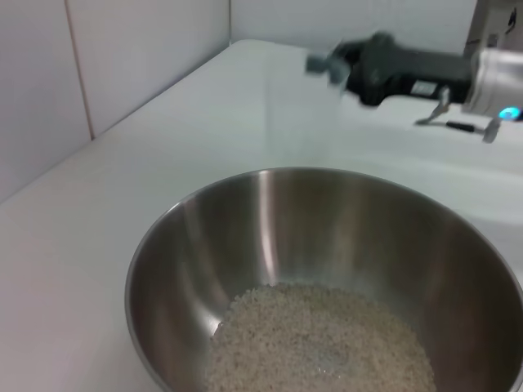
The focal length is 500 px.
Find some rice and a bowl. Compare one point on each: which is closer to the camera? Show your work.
Rice: at (319, 344), depth ≈ 35.1 cm
Bowl: at (270, 221), depth ≈ 38.8 cm
Compare the depths: 35.1 < 38.8
Closer to the camera: rice
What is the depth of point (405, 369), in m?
0.334
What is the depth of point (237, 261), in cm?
38.1
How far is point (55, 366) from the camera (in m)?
0.338
